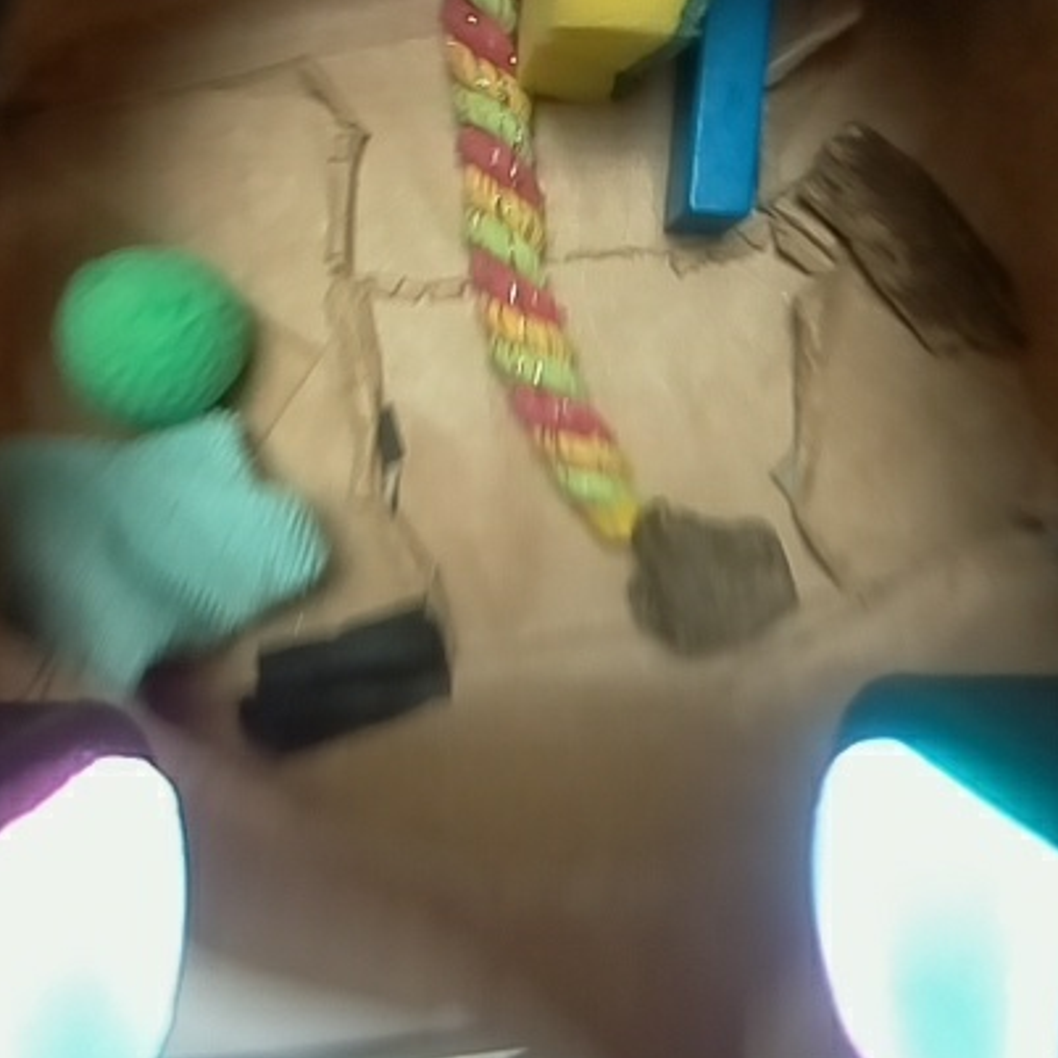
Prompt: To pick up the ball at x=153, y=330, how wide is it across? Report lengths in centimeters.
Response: 4.4 cm

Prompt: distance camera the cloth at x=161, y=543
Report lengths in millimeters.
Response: 193 mm

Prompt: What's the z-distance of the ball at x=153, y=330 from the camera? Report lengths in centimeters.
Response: 18.9 cm

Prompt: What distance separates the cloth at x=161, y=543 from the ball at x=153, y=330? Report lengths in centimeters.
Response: 4.7 cm

